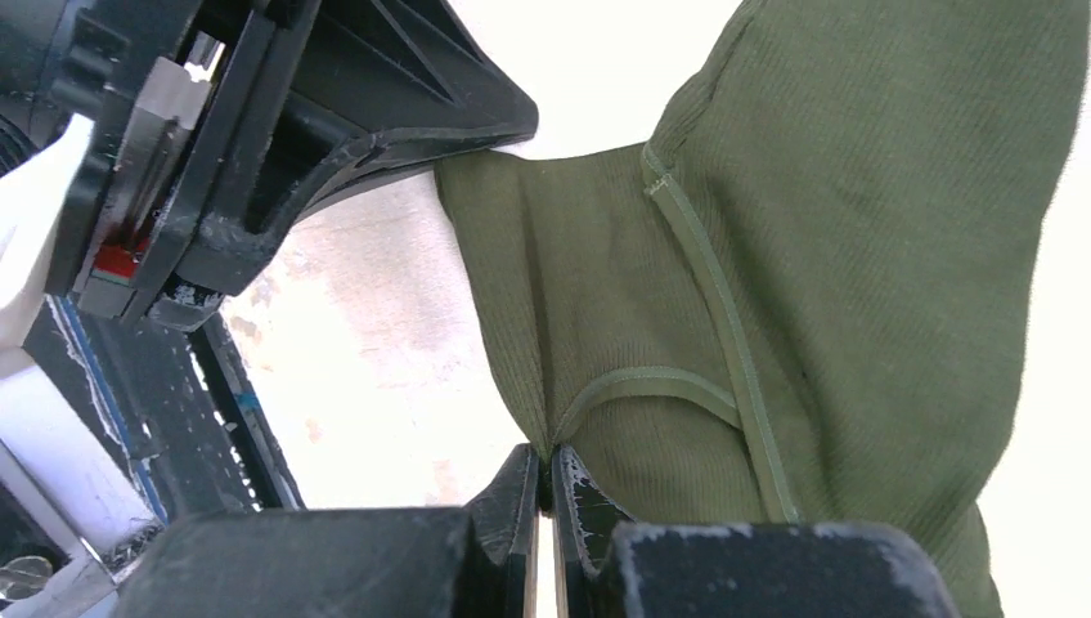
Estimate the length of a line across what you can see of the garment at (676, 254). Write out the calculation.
Physical size ~ 17.9 cm
Edge pixels: (451, 220), (1026, 308)
Apparent size = sqrt((1026 - 451)**2 + (308 - 220)**2) = 582 px
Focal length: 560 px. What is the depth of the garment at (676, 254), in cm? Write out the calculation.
Distance from the camera = focal length * physical size / apparent size = 560 * 17.9 / 582 = 17.2 cm
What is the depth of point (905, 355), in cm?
16.6
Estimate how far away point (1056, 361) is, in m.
0.17
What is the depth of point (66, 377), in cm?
27.9
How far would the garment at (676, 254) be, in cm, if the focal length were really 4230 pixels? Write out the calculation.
Distance from the camera = focal length * physical size / apparent size = 4230 * 17.9 / 582 = 130.1 cm
